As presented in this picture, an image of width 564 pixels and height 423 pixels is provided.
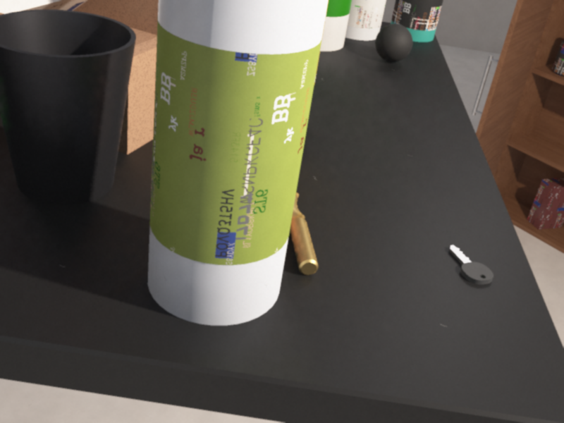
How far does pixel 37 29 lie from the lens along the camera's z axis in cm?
44.1

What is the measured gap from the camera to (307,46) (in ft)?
0.967

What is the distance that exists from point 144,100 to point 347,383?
274mm

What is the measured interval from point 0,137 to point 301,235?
247 millimetres

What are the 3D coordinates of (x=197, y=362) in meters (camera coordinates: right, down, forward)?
(-0.042, 0.075, 0.334)

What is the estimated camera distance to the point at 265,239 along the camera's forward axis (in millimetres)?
339

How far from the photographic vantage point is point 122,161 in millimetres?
496

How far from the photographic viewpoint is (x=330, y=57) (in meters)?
0.769

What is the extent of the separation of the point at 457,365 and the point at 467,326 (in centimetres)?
3.5

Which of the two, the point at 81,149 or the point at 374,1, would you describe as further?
the point at 374,1

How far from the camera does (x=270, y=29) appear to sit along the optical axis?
0.911 ft

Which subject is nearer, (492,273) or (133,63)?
(492,273)

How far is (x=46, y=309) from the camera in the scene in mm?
351

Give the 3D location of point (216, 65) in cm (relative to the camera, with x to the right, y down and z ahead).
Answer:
(-2.8, -6.2, 28.4)

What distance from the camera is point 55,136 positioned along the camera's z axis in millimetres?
404

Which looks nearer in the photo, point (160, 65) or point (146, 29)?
point (160, 65)

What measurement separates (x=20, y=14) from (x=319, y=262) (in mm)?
247
